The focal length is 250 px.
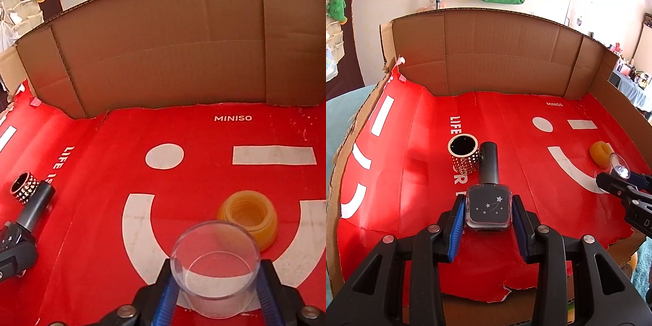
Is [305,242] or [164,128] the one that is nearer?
[305,242]

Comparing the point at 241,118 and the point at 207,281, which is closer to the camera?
the point at 207,281

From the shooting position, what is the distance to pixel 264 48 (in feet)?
0.62

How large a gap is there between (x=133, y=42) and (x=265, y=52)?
0.12m

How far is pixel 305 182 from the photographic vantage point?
0.487 feet

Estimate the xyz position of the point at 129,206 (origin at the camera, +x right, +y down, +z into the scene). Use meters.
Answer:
(-0.024, 0.030, 0.170)

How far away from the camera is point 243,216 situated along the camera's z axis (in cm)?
12.7

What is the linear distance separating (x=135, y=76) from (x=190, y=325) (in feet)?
0.75

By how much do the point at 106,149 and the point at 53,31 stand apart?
0.507 feet

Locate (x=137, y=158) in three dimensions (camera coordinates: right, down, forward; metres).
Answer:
(-0.022, -0.004, 0.210)

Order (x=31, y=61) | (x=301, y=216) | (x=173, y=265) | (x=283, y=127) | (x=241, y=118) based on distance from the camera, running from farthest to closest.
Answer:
1. (x=31, y=61)
2. (x=241, y=118)
3. (x=283, y=127)
4. (x=301, y=216)
5. (x=173, y=265)

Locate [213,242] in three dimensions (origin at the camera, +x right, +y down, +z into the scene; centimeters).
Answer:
(2.4, 3.9, 11.6)

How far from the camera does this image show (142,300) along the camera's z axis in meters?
0.08

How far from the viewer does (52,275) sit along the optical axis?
0.14 metres

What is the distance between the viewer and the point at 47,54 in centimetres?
24.8

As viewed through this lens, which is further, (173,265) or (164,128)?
(164,128)

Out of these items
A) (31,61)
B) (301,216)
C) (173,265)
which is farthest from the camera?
(31,61)

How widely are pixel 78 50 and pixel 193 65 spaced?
0.13m

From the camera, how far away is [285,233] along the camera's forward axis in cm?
12.6

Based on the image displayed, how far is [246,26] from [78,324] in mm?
251

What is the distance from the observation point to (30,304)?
5.19 inches

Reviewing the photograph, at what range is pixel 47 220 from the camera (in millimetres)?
183

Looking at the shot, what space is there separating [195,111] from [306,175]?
12.8 centimetres
